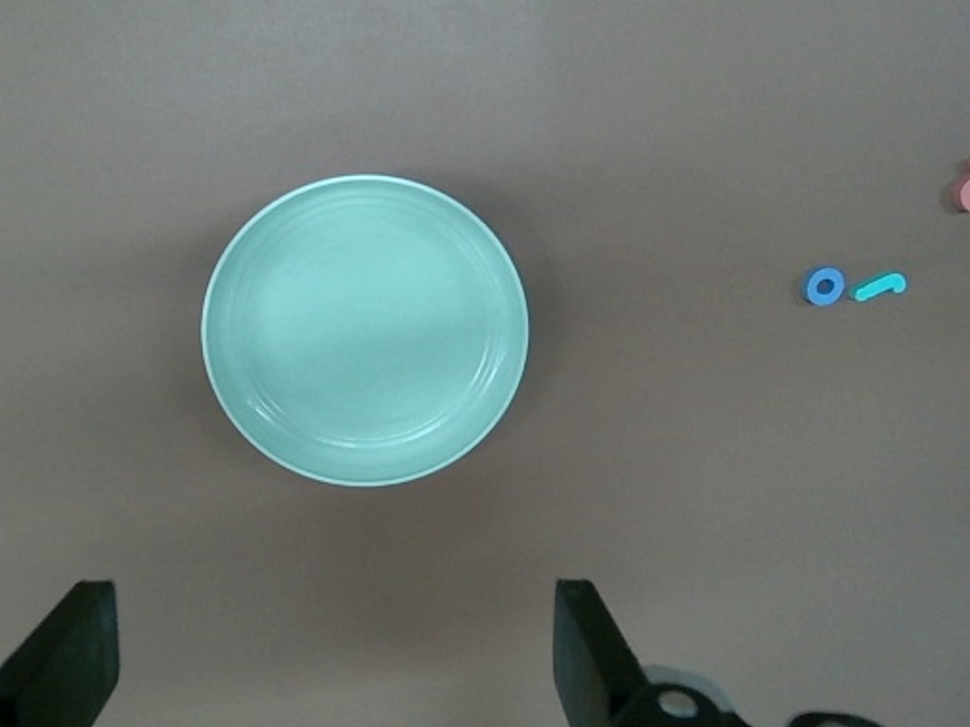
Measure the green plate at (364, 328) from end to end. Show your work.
True size ≈ 19.9 cm
Opposite edges: (201, 330), (527, 330)
Size in the image = 527 − 201 = 326 px
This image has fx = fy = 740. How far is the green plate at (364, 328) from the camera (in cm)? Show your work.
Depth = focal length × true size / size in the image = 740 × 19.9 / 326 = 45.2 cm
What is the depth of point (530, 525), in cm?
51.8
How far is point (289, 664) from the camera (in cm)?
54.1
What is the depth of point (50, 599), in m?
0.52
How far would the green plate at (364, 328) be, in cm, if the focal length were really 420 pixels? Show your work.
Depth = focal length × true size / size in the image = 420 × 19.9 / 326 = 25.6 cm
